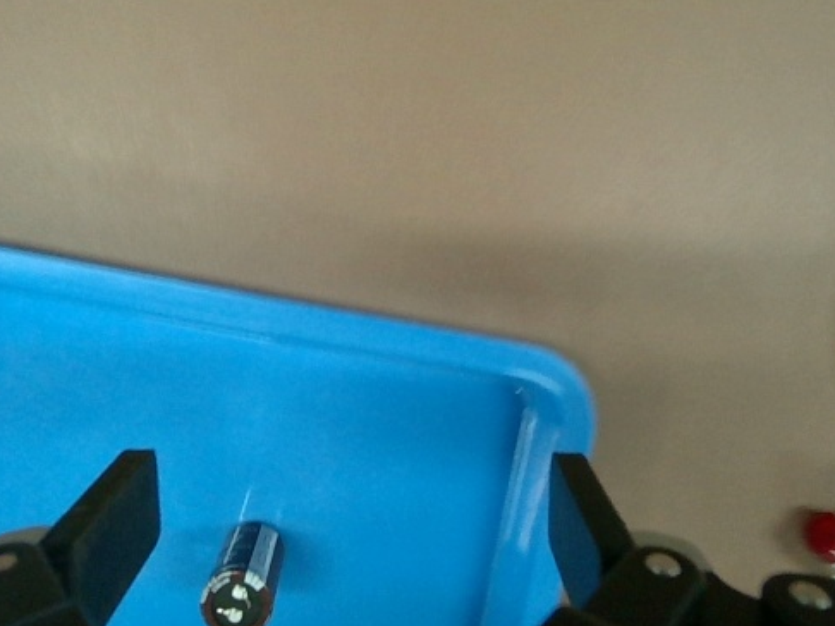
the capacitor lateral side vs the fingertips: left
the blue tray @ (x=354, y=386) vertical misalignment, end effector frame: 1 inch down
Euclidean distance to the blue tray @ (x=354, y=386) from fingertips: 6 inches
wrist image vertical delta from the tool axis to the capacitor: 3 inches down
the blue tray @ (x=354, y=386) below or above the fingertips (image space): above
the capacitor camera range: 11 inches
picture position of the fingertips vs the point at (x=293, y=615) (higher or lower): higher
